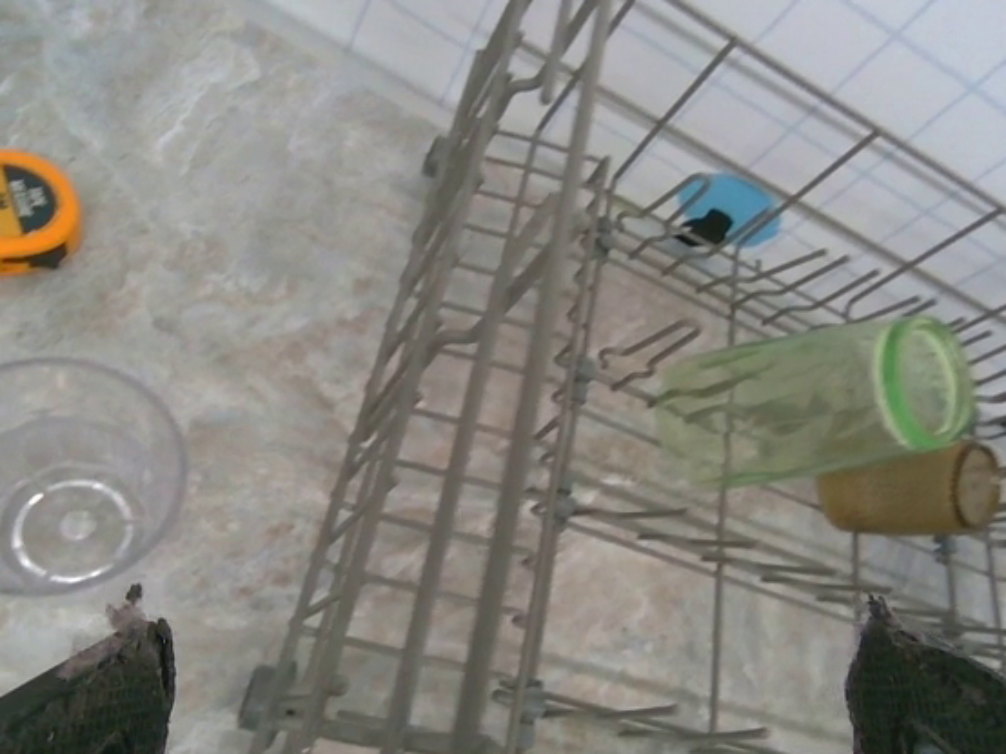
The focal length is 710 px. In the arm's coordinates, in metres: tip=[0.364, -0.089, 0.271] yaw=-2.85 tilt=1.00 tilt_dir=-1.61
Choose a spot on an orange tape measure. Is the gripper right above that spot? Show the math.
Orange tape measure: at (6, 209)
Going straight down, the gripper lands at: (252, 719)
Offset right in the image ≈ -0.142 m
Offset up in the image ≈ 0.219 m
Image right, in the arm's axes = (cos(yaw), sin(yaw)) = (cos(-2.85), sin(-2.85)) = (-0.958, -0.287)
Image up, in the arm's axes = (-sin(yaw), cos(yaw)) = (0.287, -0.958)
Move = offset right × image right + offset up × image up = -0.142 × (-0.958, -0.287) + 0.219 × (0.287, -0.958) = (0.199, -0.169) m
Target = tip + move = (0.364, -0.089) + (0.199, -0.169) = (0.563, -0.258) m
Length of the move = √(0.199² + (-0.169)²) = 0.261 m
Lined up (within 0.02 m)? 0.261 ≥ 0.02, so no
